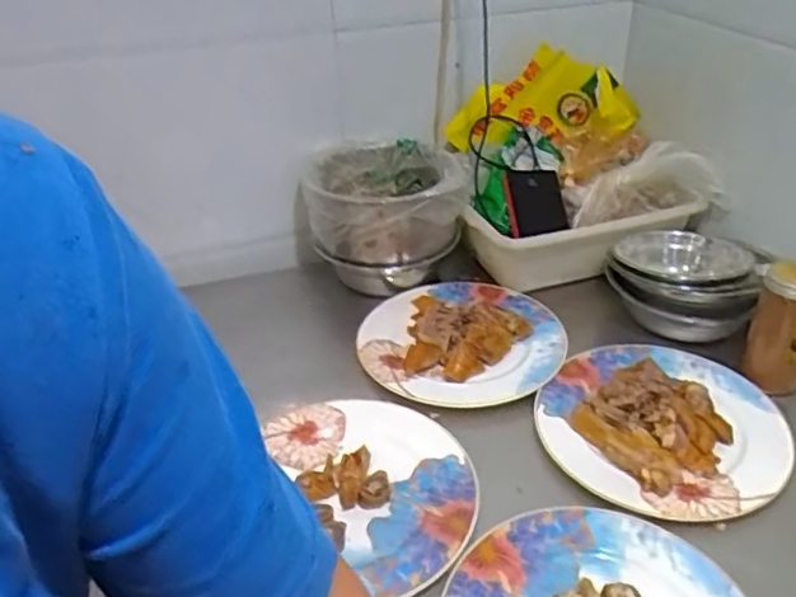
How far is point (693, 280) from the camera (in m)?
0.882
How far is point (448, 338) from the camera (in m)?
0.890
